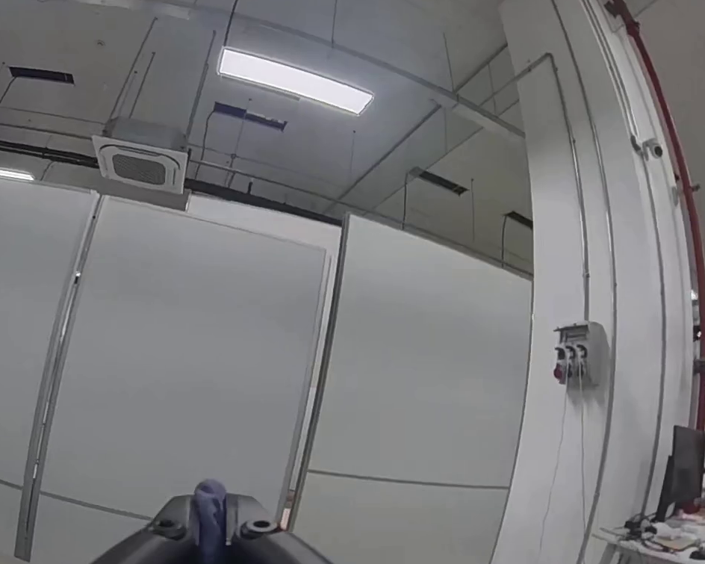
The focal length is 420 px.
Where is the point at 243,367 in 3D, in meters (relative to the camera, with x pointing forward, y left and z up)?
(1.574, 0.414, -0.332)

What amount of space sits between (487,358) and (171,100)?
6201 millimetres

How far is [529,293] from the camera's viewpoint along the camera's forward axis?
7.618ft

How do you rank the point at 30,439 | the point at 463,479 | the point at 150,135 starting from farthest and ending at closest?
the point at 150,135, the point at 463,479, the point at 30,439

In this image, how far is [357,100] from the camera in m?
3.268

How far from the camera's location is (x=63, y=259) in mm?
1342

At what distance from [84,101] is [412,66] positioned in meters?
5.289

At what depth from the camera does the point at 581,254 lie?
2814mm

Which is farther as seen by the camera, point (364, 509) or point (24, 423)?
point (364, 509)

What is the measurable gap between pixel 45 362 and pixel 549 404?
9.620ft

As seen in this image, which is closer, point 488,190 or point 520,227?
point 488,190

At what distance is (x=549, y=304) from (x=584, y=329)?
507 millimetres

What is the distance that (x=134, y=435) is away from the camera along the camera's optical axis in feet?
4.402

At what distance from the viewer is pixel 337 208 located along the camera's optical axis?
864.5 cm

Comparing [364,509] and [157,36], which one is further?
[157,36]

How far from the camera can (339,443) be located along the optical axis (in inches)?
65.55

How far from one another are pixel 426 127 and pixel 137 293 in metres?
5.824

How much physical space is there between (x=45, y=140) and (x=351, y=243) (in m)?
7.434

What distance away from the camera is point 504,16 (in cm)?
404.4

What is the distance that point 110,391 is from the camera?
1.337 m

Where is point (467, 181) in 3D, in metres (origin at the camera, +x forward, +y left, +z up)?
(7.722, -2.194, 1.819)

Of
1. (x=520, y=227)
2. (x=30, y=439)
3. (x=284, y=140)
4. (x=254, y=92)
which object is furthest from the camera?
(x=520, y=227)

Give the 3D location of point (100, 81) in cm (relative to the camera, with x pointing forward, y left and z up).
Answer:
(545.1, 372.8, 336.3)
